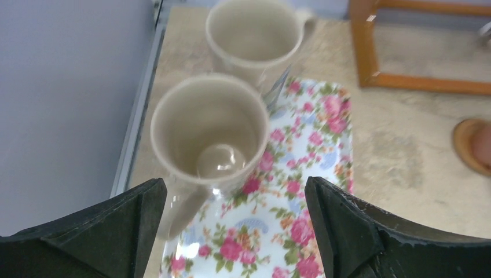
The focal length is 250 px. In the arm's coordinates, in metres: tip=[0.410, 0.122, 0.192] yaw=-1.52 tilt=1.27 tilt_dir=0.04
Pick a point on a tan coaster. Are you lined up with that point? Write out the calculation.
Tan coaster: at (469, 125)
Spot straight below the gripper: (234, 221)
Error right in the image: about 0.344 m
Error up in the image: about 0.138 m
Image right, in the arm's axes = (cos(yaw), sin(yaw)) = (cos(-1.52), sin(-1.52)) = (0.051, -0.999)
Image up, in the arm's axes = (-sin(yaw), cos(yaw)) = (0.999, 0.051)
Move = error right * image right + error up * image up = 0.344 * (0.051, -0.999) + 0.138 * (0.999, 0.051) = (0.155, -0.337) m
Goal = tip + move = (0.410, 0.122) + (0.155, -0.337) = (0.565, -0.215) m
Distance to move = sqrt(0.155^2 + (-0.337)^2) = 0.371 m
Lined up (within 0.02 m)? 0.371 >= 0.02, so no
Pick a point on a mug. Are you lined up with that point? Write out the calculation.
Mug: at (210, 118)
Spot straight below the gripper: (234, 221)
Error right in the image: about -0.028 m
Error up in the image: about 0.088 m
Image right, in the arm's axes = (cos(yaw), sin(yaw)) = (cos(-1.52), sin(-1.52)) = (0.051, -0.999)
Image up, in the arm's axes = (-sin(yaw), cos(yaw)) = (0.999, 0.051)
Move = error right * image right + error up * image up = -0.028 * (0.051, -0.999) + 0.088 * (0.999, 0.051) = (0.086, 0.032) m
Goal = tip + move = (0.410, 0.122) + (0.086, 0.032) = (0.496, 0.154) m
Distance to move = sqrt(0.086^2 + 0.032^2) = 0.092 m
Lined up (within 0.02 m)? 0.092 >= 0.02, so no
